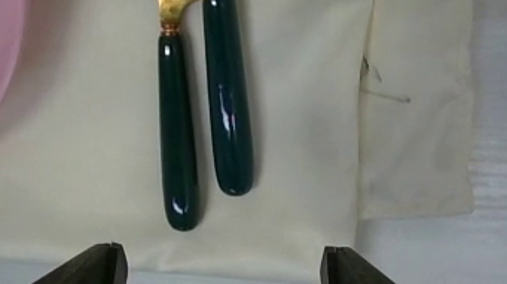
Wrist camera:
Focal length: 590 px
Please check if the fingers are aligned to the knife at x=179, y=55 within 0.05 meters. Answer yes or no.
Yes.
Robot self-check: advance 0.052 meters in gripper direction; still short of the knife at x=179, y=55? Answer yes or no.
Yes.
